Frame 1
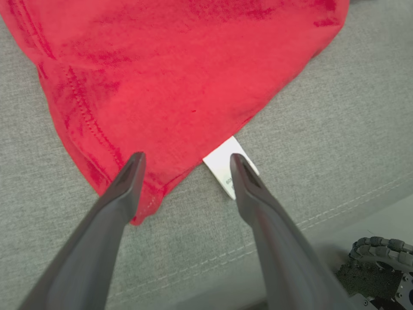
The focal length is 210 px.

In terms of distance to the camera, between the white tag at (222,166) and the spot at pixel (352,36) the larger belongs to the spot at pixel (352,36).
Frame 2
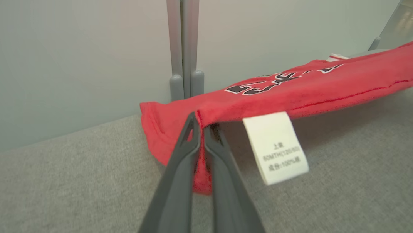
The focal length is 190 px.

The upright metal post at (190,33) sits 468 mm from the camera.
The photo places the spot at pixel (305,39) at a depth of 640 mm.
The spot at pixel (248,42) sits 555 mm from the camera.
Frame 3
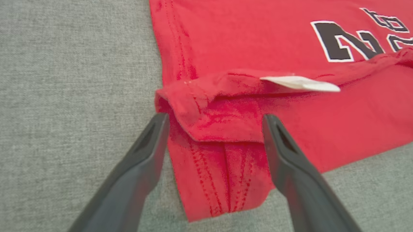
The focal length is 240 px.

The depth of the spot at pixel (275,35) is 188 mm.
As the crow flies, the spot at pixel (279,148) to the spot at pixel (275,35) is 132 mm.
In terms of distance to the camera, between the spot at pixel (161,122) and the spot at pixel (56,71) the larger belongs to the spot at pixel (56,71).
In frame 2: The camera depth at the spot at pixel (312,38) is 653 mm.
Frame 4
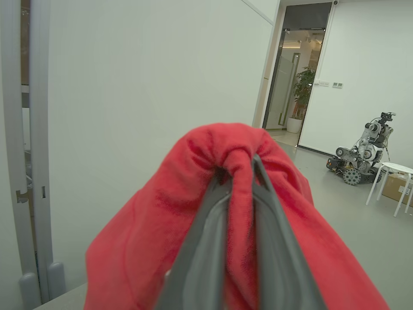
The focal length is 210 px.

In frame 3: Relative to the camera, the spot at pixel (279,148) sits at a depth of 85 mm.
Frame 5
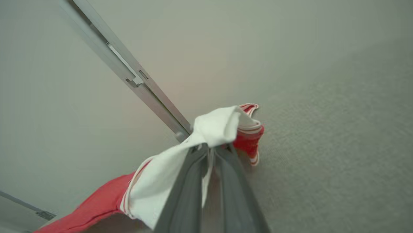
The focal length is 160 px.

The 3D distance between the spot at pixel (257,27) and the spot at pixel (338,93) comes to 280 mm.
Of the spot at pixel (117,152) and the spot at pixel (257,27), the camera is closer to the spot at pixel (257,27).
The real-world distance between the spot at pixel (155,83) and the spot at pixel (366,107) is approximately 486 mm.
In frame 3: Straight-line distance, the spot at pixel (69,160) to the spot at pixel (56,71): 51 mm.
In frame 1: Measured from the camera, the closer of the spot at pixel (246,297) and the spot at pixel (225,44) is the spot at pixel (246,297).
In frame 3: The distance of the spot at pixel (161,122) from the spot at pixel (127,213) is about 38 mm.
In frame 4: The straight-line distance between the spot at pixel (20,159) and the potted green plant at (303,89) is 5125 mm.
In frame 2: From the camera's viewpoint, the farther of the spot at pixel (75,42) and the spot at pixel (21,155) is the spot at pixel (75,42).
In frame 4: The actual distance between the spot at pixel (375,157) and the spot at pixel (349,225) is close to 1416 mm.
